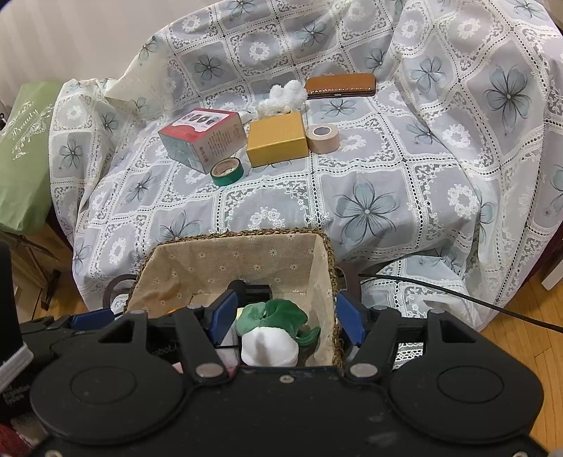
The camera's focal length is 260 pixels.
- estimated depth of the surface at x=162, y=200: 38 cm
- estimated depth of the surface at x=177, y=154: 43 cm
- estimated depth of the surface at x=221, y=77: 53 cm
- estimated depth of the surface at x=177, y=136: 38 cm
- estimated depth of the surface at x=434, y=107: 34 cm
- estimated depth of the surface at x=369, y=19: 40 cm
